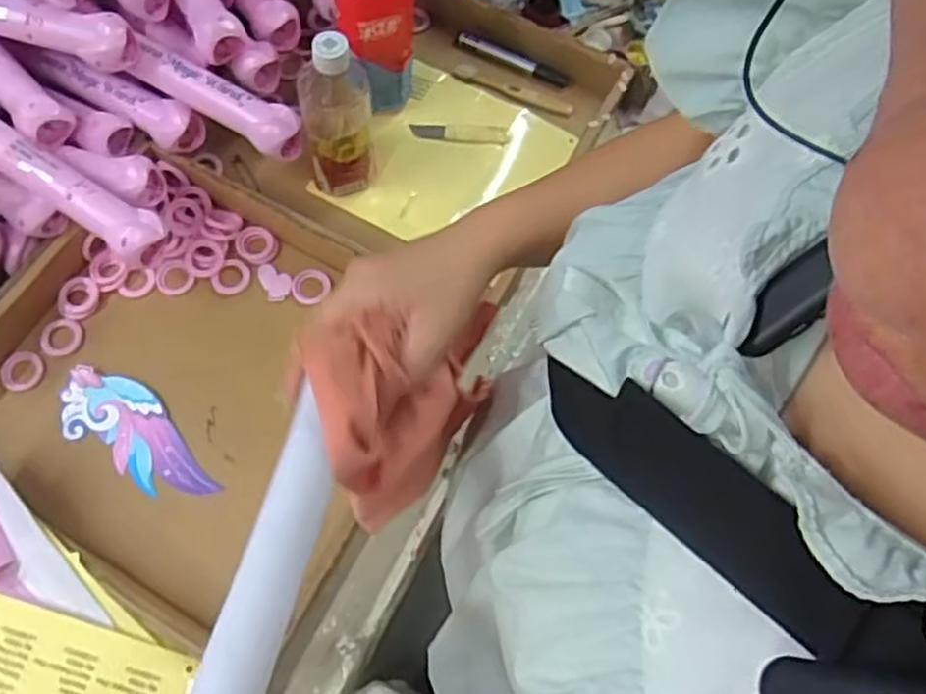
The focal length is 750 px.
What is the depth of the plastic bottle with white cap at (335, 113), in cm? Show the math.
Edges: (320, 32), (353, 194)
Real size across the view ≈ 15.5 cm
Apparent size = √((353 - 320)² + (194 - 32)²) = 165 px
Depth = focal length × real size / apparent size = 750 × 15.5 / 165 = 70.5 cm
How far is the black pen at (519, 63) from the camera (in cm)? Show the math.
Edges: (456, 36), (568, 83)
Real size across the view ≈ 13.7 cm
Apparent size = √((568 - 456)² + (83 - 36)²) = 121 px
Depth = focal length × real size / apparent size = 750 × 13.7 / 121 = 84.9 cm
